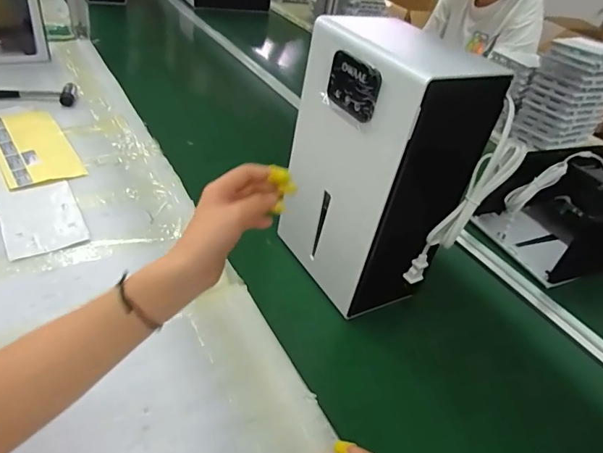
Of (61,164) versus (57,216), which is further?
(61,164)

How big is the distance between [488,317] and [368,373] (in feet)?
0.620

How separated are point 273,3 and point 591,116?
1.464 metres

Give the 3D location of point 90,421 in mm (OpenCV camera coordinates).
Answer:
(-217, 200, 453)

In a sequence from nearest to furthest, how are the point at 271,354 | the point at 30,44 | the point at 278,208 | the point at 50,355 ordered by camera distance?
1. the point at 50,355
2. the point at 278,208
3. the point at 271,354
4. the point at 30,44

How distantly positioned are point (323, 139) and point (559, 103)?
79.4cm

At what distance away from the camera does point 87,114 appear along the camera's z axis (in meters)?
0.970

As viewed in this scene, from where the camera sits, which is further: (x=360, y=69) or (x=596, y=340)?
(x=596, y=340)

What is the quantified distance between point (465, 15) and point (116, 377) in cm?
164.6

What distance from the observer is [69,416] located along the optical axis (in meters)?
0.455

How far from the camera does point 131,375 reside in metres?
0.500

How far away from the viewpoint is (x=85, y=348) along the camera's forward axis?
36.0cm

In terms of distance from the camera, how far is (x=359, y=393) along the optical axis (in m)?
0.643

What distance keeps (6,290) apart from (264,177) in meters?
0.386

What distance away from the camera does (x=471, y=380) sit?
613 mm

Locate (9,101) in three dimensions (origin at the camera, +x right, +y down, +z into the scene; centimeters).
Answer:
(-62.3, -26.6, 95.3)

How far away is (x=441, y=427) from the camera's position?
0.597 meters

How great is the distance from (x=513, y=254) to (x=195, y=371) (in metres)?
0.586

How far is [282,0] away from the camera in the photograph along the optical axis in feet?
7.046

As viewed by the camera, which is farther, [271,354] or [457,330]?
[457,330]

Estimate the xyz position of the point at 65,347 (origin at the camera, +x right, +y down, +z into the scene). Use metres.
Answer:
(-0.190, 0.097, 0.355)

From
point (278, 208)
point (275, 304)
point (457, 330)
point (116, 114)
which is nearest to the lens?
point (278, 208)

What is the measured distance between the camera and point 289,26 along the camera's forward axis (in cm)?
210.2
